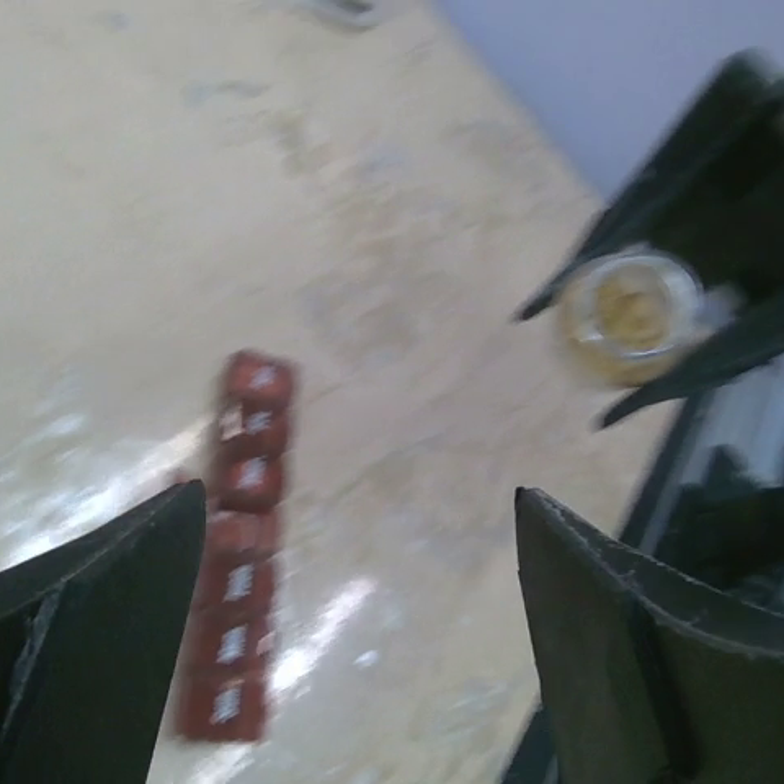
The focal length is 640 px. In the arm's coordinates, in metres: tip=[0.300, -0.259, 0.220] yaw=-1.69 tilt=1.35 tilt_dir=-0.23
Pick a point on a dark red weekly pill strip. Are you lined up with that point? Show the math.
Dark red weekly pill strip: pixel (227, 644)
Where the gripper would land if lowered vertically: (176, 619)
Error right in the image ≈ 0.021 m
Error up in the image ≈ -0.013 m
Image right, in the arm's axes = (cos(yaw), sin(yaw)) = (cos(-1.69), sin(-1.69)) = (-0.119, -0.993)
Image up, in the arm's axes = (-sin(yaw), cos(yaw)) = (0.993, -0.119)
Move = error right × image right + error up × image up = 0.021 × (-0.119, -0.993) + (-0.013) × (0.993, -0.119) = (-0.015, -0.019) m
Target = tip + move = (0.300, -0.259) + (-0.015, -0.019) = (0.285, -0.278) m
Distance to move = √((-0.015)² + (-0.019)²) = 0.024 m
Lined up (within 0.02 m)? 0.024 ≥ 0.02, so no
